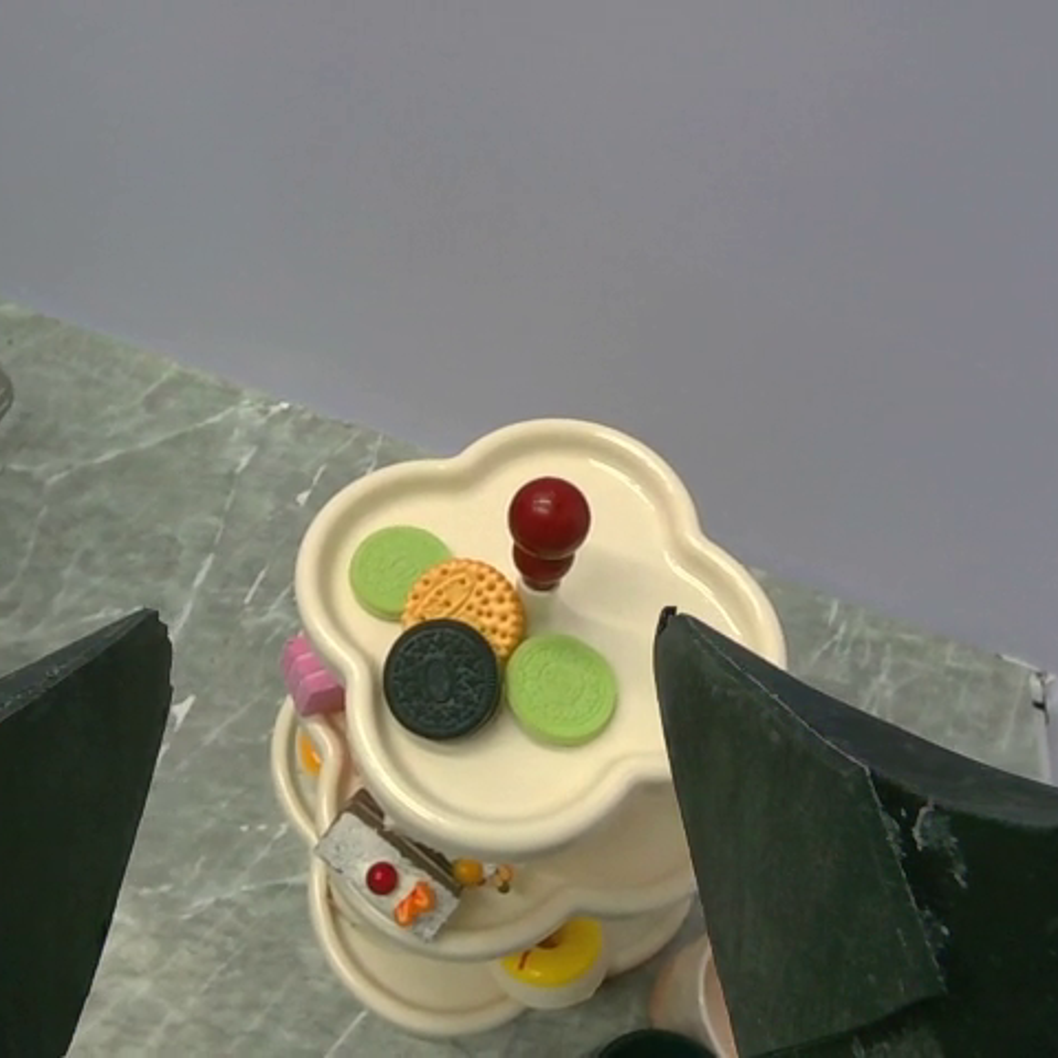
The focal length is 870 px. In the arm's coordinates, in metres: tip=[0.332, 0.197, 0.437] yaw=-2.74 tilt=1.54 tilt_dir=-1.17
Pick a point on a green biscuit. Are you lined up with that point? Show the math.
Green biscuit: pixel (393, 556)
Going straight down, the gripper lands at: (340, 1025)
Offset right in the image ≈ 0.005 m
Offset up in the image ≈ 0.144 m
Image right, in the arm's axes = (cos(yaw), sin(yaw)) = (cos(-2.74), sin(-2.74)) = (-0.920, -0.391)
Image up, in the arm's axes = (-sin(yaw), cos(yaw)) = (0.391, -0.920)
Move = offset right × image right + offset up × image up = 0.005 × (-0.920, -0.391) + 0.144 × (0.391, -0.920) = (0.052, -0.134) m
Target = tip + move = (0.332, 0.197) + (0.052, -0.134) = (0.384, 0.063) m
Length of the move = √(0.052² + (-0.134)²) = 0.144 m
Lined up (within 0.02 m)? 0.144 ≥ 0.02, so no
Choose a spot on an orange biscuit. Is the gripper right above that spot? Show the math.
Orange biscuit: pixel (461, 589)
Going straight down, the gripper lands at: (340, 1025)
Offset right in the image ≈ 0.032 m
Offset up in the image ≈ 0.116 m
Image right, in the arm's axes = (cos(yaw), sin(yaw)) = (cos(-2.74), sin(-2.74)) = (-0.920, -0.391)
Image up, in the arm's axes = (-sin(yaw), cos(yaw)) = (0.391, -0.920)
Move = offset right × image right + offset up × image up = 0.032 × (-0.920, -0.391) + 0.116 × (0.391, -0.920) = (0.016, -0.119) m
Target = tip + move = (0.332, 0.197) + (0.016, -0.119) = (0.348, 0.078) m
Length of the move = √(0.016² + (-0.119)²) = 0.120 m
Lined up (within 0.02 m)? 0.120 ≥ 0.02, so no
